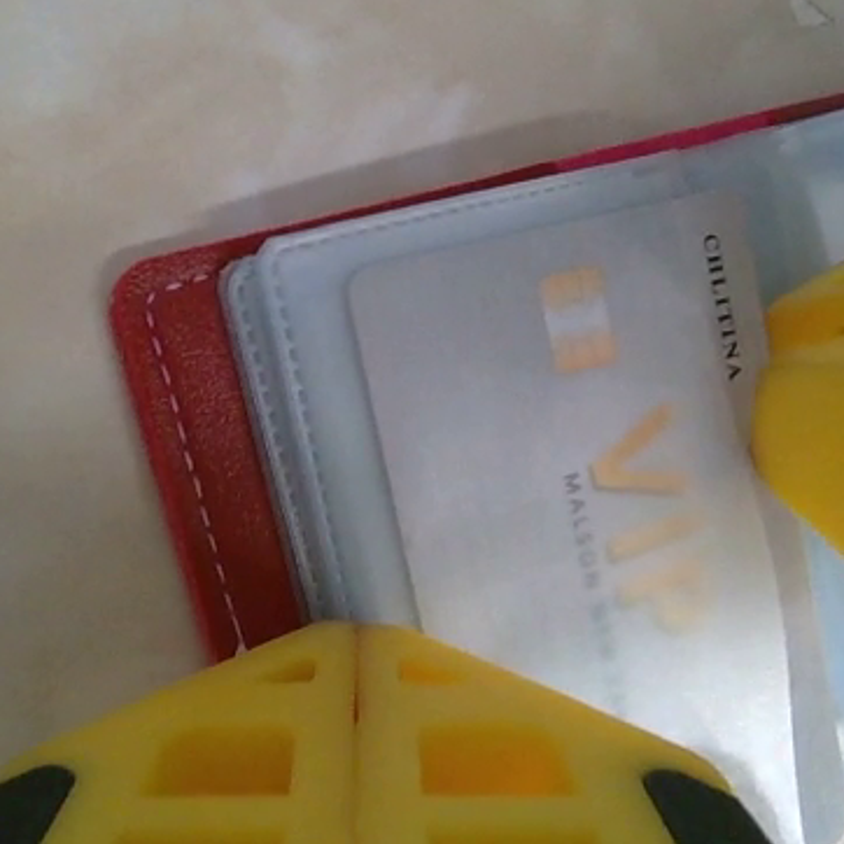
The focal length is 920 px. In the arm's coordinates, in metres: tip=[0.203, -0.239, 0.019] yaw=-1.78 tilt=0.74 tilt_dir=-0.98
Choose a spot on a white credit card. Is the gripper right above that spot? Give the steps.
White credit card: at (563, 367)
Going straight down, the gripper lands at: (317, 654)
Error right in the image ~ 0.023 m
Error up in the image ~ 0.031 m
Image right, in the arm's axes = (cos(yaw), sin(yaw)) = (cos(-1.78), sin(-1.78)) = (-0.208, -0.978)
Image up, in the arm's axes = (-sin(yaw), cos(yaw)) = (0.978, -0.208)
Move = error right * image right + error up * image up = 0.023 * (-0.208, -0.978) + 0.031 * (0.978, -0.208) = (0.026, -0.029) m
Goal = tip + move = (0.203, -0.239) + (0.026, -0.029) = (0.229, -0.268) m
Length of the move = sqrt(0.026**2 + (-0.029)**2) = 0.039 m
Lined up (within 0.02 m)? 0.039 >= 0.02, so no
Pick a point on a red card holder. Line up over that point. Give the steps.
Red card holder: at (169, 329)
Going straight down, the gripper lands at: (317, 654)
Error right in the image ~ -0.018 m
Error up in the image ~ 0.035 m
Image right, in the arm's axes = (cos(yaw), sin(yaw)) = (cos(-1.78), sin(-1.78)) = (-0.208, -0.978)
Image up, in the arm's axes = (-sin(yaw), cos(yaw)) = (0.978, -0.208)
Move = error right * image right + error up * image up = -0.018 * (-0.208, -0.978) + 0.035 * (0.978, -0.208) = (0.038, 0.010) m
Goal = tip + move = (0.203, -0.239) + (0.038, 0.010) = (0.241, -0.229) m
Length of the move = sqrt(0.038**2 + 0.010**2) = 0.039 m
Already lined up (within 0.02 m)? 0.039 >= 0.02, so no
